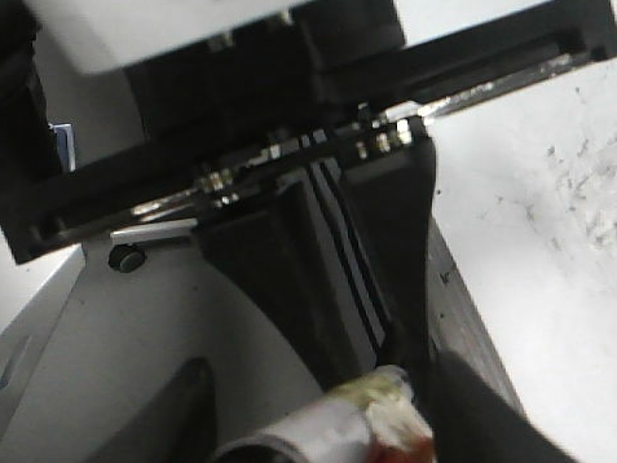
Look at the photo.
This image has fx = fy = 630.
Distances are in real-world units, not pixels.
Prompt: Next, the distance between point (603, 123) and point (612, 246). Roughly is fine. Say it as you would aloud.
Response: five centimetres

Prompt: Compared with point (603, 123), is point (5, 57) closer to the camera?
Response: no

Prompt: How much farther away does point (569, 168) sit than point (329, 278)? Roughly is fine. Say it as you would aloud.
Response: eight centimetres

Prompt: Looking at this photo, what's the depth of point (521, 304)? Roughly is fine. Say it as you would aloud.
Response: twenty-five centimetres

